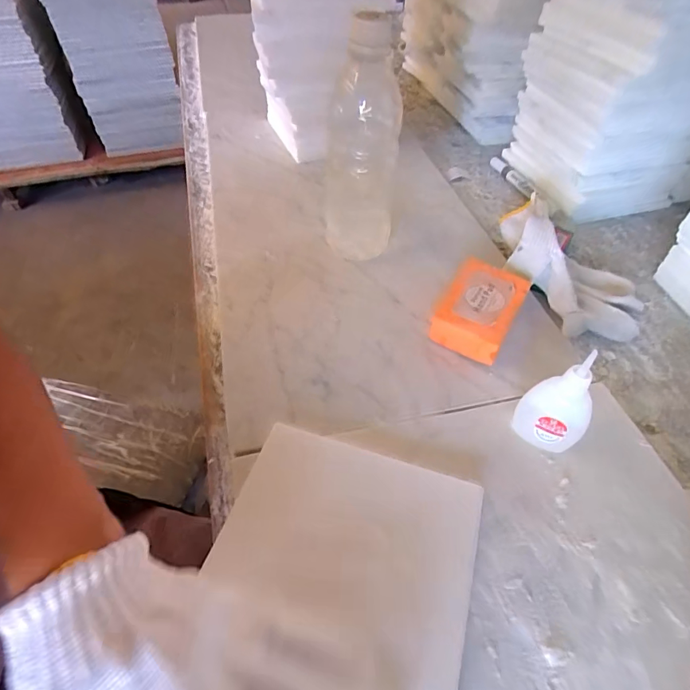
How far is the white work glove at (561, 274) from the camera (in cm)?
43.0
